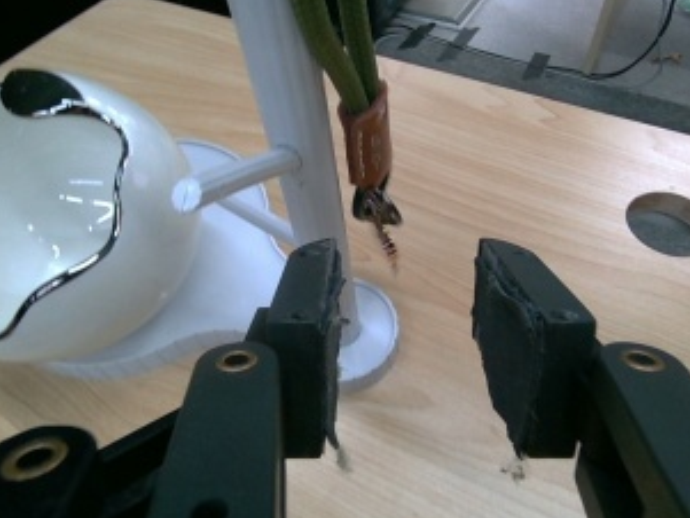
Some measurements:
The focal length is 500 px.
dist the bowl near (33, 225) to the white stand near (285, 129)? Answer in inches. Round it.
8 inches

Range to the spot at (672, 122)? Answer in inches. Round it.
46 inches

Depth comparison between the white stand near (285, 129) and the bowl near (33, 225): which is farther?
The bowl

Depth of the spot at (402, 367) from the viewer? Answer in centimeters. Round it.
25 centimeters

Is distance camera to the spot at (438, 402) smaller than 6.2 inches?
No

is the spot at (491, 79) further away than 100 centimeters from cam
Yes

